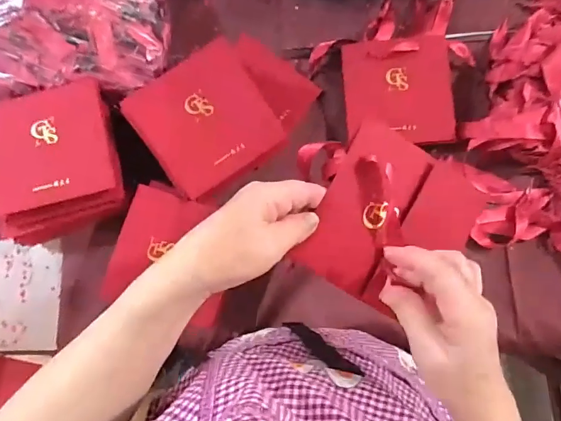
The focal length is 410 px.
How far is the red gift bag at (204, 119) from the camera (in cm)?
49.8
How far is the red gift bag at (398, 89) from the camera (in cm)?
55.5
